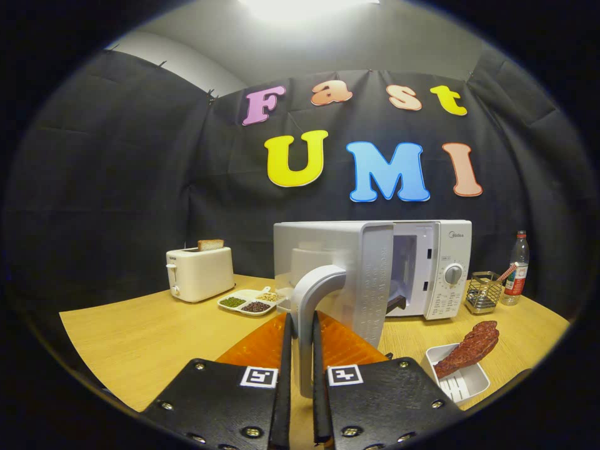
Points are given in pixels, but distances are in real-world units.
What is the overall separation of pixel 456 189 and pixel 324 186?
575 millimetres

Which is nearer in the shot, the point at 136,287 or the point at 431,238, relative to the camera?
the point at 431,238

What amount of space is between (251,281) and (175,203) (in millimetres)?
622

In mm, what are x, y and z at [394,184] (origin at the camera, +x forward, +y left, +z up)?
(742, -373, 190)

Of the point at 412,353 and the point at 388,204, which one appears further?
the point at 388,204

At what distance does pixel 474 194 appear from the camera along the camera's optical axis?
625mm

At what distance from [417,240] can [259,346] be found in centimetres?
33.0

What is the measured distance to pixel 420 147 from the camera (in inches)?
28.24

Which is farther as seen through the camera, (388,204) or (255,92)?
(255,92)

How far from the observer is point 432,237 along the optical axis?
31.1 centimetres

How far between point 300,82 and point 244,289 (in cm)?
129.0

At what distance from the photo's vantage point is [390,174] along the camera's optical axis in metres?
0.749

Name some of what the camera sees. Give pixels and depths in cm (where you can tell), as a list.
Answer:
- white tray (458, 378)
- microwave (434, 269): 30.9 cm
- door handle (305, 325): 11.1 cm
- food (468, 349)
- table (146, 337): 26.5 cm

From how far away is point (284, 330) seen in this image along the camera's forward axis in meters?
0.102

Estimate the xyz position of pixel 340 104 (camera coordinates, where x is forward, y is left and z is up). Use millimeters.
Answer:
(851, -202, 699)

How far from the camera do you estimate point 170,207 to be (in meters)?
0.893

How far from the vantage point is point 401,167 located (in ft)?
2.418

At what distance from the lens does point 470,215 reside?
0.627 m
